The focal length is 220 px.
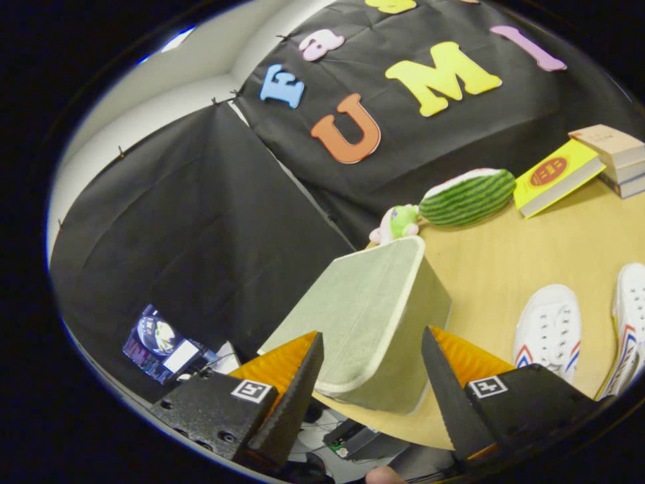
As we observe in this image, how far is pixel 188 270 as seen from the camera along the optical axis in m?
0.900

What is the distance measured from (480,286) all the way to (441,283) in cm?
8.9

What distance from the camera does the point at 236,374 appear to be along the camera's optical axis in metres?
0.081

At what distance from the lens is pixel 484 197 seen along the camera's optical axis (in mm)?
422

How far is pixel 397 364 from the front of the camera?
19.9 centimetres

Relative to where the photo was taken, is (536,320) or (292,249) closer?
(536,320)

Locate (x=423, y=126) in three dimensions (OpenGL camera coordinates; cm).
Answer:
(33.3, 48.2, -60.7)

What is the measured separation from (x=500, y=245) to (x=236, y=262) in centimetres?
103.3

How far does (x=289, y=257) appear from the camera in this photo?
107.1cm

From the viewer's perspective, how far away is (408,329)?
23.1cm

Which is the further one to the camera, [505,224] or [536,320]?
[505,224]

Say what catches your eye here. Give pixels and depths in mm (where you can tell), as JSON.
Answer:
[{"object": "storage box", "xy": [364, 316]}, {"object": "wooden table", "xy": [525, 249], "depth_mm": 286}, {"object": "lit screen", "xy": [162, 346]}, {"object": "yellow book", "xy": [555, 175]}, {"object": "watermelon plush", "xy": [468, 196], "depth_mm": 448}]

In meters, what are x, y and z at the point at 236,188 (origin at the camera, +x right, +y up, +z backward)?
(-0.445, 0.299, -0.994)

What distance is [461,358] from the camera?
0.257ft

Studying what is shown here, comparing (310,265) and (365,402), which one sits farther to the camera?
(310,265)

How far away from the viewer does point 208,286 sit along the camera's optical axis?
3.069 feet

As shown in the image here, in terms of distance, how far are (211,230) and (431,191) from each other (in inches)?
37.32

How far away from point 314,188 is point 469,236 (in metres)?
0.802
